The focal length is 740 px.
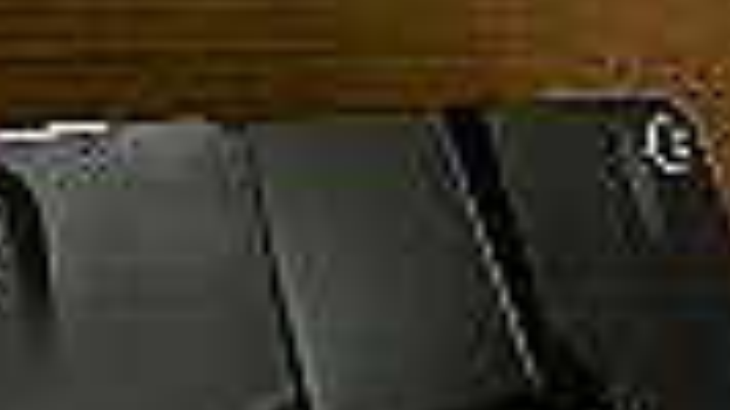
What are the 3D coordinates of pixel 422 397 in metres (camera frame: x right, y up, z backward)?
(0.042, -0.137, -0.531)

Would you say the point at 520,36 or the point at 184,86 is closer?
the point at 184,86

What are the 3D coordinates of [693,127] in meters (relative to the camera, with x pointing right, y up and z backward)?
(0.298, 0.071, -0.650)

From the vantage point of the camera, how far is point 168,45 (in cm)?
80.0

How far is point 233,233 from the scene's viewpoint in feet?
1.63

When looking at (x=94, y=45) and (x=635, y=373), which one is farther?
(x=94, y=45)

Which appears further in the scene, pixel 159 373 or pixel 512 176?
pixel 512 176

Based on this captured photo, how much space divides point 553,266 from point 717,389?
0.18 m

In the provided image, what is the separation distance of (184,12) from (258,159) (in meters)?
0.33

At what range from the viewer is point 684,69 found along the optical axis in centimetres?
90.3

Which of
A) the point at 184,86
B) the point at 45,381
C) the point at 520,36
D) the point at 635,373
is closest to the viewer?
the point at 45,381

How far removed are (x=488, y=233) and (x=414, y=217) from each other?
0.06m

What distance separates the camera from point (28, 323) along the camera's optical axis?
44.8 cm

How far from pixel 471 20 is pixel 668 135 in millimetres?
359

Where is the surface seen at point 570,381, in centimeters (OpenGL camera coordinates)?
(15.1, -13.0, -54.0)

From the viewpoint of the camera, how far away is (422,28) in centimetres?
89.7

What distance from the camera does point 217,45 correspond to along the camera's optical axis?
31.75 inches

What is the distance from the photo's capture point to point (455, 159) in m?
0.61

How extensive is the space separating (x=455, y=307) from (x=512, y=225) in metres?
0.08

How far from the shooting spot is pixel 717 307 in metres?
0.62

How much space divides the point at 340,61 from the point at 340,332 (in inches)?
13.81

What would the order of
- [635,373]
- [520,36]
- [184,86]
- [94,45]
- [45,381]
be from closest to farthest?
[45,381] < [635,373] < [184,86] < [94,45] < [520,36]

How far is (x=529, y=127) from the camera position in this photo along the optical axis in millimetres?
596
